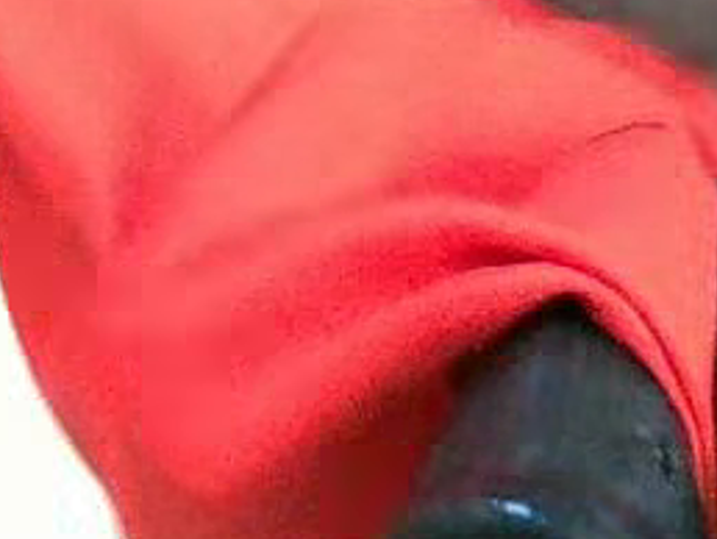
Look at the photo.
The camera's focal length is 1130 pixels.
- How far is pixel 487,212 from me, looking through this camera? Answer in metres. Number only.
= 0.072
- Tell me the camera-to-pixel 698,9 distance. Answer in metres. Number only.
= 0.437
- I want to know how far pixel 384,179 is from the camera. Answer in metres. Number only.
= 0.095
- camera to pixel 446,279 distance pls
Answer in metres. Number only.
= 0.072
